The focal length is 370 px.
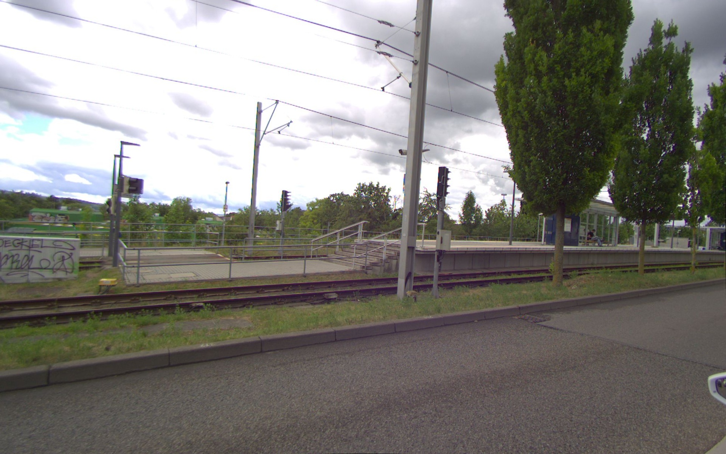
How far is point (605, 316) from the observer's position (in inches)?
271

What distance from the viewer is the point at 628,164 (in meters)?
14.3

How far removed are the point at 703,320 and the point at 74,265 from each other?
1555 cm

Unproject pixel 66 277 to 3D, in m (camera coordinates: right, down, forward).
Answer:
(-8.84, 1.35, 10.99)

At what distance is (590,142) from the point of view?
30.9 ft

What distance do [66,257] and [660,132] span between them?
19449mm

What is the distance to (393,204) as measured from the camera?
231 feet

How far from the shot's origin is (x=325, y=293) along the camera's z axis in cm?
951

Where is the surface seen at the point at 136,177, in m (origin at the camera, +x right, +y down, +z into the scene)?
(-7.91, -1.74, 12.83)

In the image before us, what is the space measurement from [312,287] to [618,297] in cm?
801

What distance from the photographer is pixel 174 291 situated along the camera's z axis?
9291 millimetres

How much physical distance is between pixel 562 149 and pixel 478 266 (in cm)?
833

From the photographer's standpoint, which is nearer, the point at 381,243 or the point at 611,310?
the point at 611,310

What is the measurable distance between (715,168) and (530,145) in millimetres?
16668

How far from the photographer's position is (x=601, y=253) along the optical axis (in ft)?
80.6

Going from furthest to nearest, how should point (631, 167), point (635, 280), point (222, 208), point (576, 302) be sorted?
point (222, 208) → point (631, 167) → point (635, 280) → point (576, 302)

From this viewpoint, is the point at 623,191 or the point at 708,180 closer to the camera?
the point at 623,191

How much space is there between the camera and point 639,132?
1267 centimetres

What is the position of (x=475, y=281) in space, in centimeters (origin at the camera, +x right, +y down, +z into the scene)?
(387, 174, 1313)

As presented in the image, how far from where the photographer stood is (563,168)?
34.5 feet

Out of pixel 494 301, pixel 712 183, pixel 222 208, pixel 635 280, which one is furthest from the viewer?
pixel 222 208

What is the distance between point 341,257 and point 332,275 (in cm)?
296

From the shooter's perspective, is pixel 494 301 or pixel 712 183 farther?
pixel 712 183
